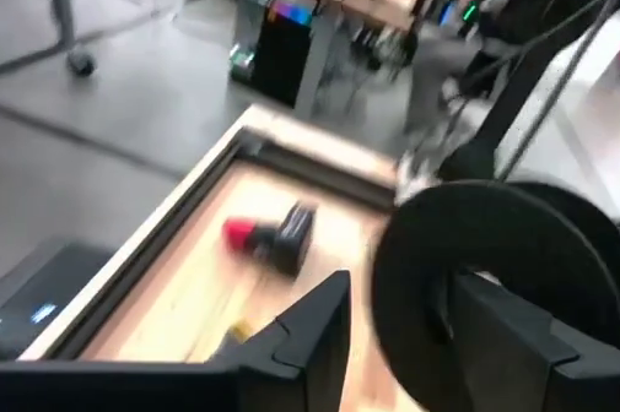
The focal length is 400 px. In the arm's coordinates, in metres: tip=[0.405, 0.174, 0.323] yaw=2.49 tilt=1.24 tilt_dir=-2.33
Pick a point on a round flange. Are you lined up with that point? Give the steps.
Round flange: at (472, 223)
Spot straight below the gripper: (400, 284)
Error right in the picture ~ 0.011 m
Error up in the picture ~ 0.003 m
Picture right, in the arm's axes = (cos(yaw), sin(yaw)) = (cos(2.49), sin(2.49)) = (-0.795, 0.606)
Picture up, in the arm's axes = (-sin(yaw), cos(yaw)) = (-0.606, -0.795)
Move = error right * picture right + error up * picture up = 0.011 * (-0.795, 0.606) + 0.003 * (-0.606, -0.795) = (-0.011, 0.004) m
Goal = tip + move = (0.405, 0.174) + (-0.011, 0.004) = (0.394, 0.178) m
Length of the move = sqrt((-0.011)**2 + 0.004**2) = 0.012 m
Lined up (within 0.02 m)? 0.012 < 0.02, so yes
